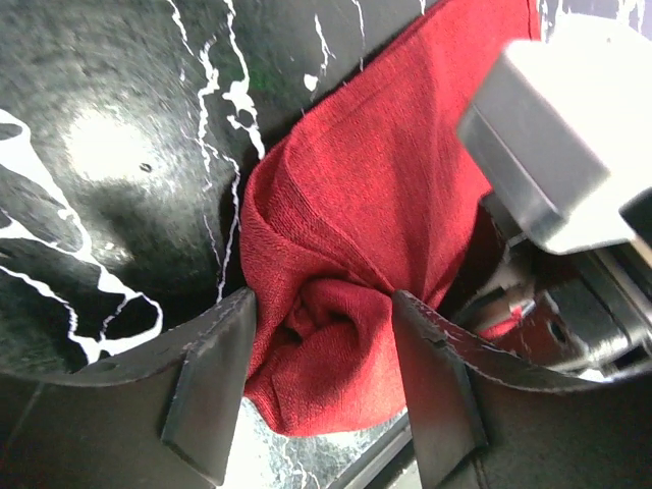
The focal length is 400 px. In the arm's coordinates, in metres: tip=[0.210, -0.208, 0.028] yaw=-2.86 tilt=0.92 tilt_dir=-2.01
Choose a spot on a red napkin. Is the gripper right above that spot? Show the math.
Red napkin: pixel (359, 209)
Spot straight below the gripper: (319, 298)
Offset right in the image ≈ 0.032 m
Offset up in the image ≈ 0.030 m
Image right, in the arm's axes = (cos(yaw), sin(yaw)) = (cos(-2.86), sin(-2.86)) = (-0.961, -0.278)
Image up, in the arm's axes = (-sin(yaw), cos(yaw)) = (0.278, -0.961)
Move = offset right × image right + offset up × image up = 0.032 × (-0.961, -0.278) + 0.030 × (0.278, -0.961) = (-0.022, -0.038) m
Target = tip + move = (0.210, -0.208) + (-0.022, -0.038) = (0.188, -0.246) m
Distance to move = √((-0.022)² + (-0.038)²) = 0.044 m
Lined up (within 0.02 m)? 0.044 ≥ 0.02, so no
